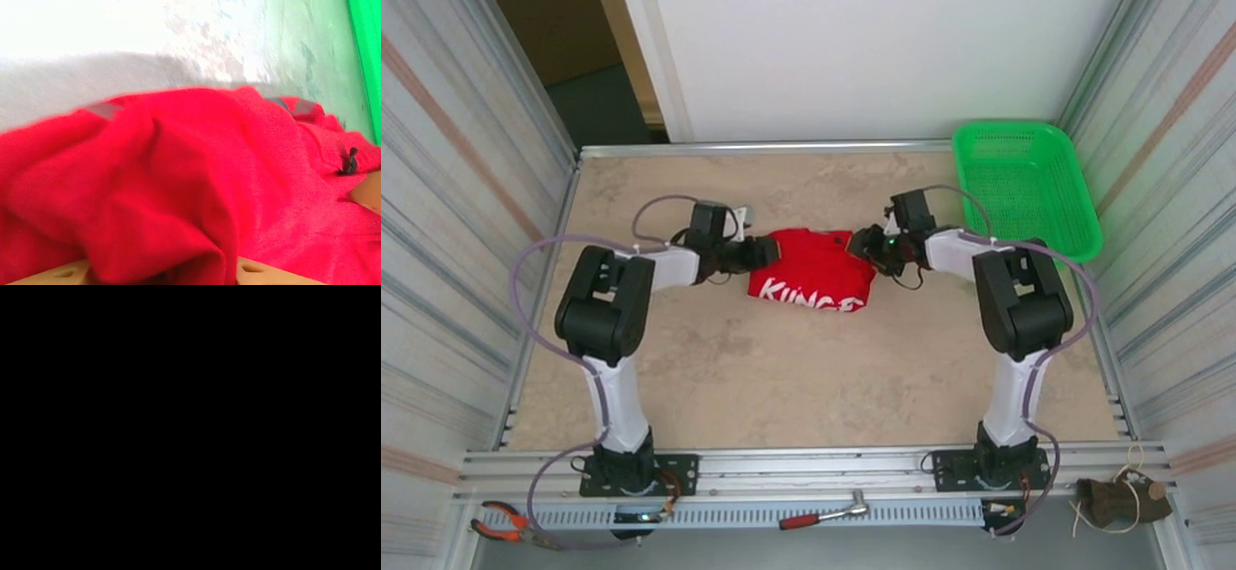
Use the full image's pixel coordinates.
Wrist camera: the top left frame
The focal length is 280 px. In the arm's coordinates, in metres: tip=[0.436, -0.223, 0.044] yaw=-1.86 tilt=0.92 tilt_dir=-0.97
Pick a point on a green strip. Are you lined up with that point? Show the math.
Green strip: at (369, 56)
Going straight down, the gripper lands at: (155, 269)
Offset right in the picture ~ 0.371 m
Offset up in the picture ~ 0.241 m
Picture right, in the arm's axes = (cos(yaw), sin(yaw)) = (cos(-1.86), sin(-1.86)) = (-0.285, -0.958)
Picture up, in the arm's axes = (-sin(yaw), cos(yaw)) = (0.958, -0.285)
Move = offset right * picture right + offset up * picture up = 0.371 * (-0.285, -0.958) + 0.241 * (0.958, -0.285) = (0.125, -0.424) m
Target = tip + move = (0.436, -0.223) + (0.125, -0.424) = (0.561, -0.647) m
Length of the move = sqrt(0.125**2 + (-0.424)**2) = 0.442 m
Lined up (within 0.02 m)? 0.442 >= 0.02, so no
